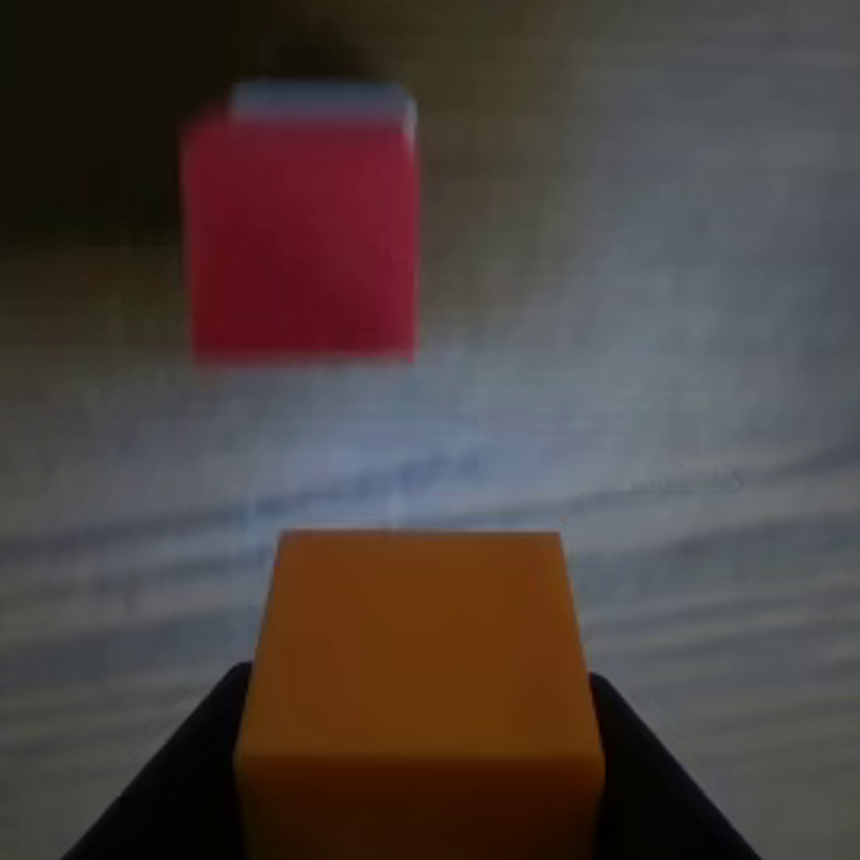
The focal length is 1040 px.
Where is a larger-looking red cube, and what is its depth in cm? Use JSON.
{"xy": [304, 186], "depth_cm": 10.8}
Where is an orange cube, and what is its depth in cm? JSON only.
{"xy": [415, 750], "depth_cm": 7.1}
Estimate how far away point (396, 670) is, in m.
0.077
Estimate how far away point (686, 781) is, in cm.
7.5
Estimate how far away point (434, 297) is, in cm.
17.2
